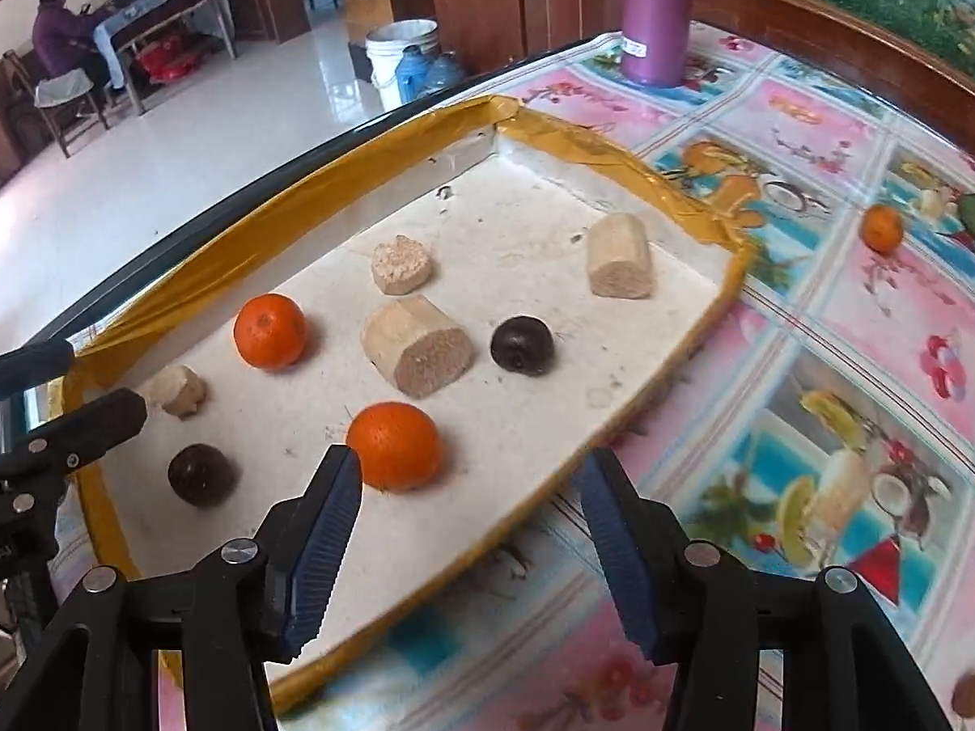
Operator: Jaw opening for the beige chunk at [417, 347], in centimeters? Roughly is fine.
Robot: about 3 cm
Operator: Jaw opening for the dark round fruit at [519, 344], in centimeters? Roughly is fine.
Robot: about 3 cm
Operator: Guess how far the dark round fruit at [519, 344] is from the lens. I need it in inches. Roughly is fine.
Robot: about 8 in
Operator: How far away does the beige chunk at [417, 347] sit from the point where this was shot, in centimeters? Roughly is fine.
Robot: about 19 cm
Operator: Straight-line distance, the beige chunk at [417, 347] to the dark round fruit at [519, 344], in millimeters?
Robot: about 42 mm
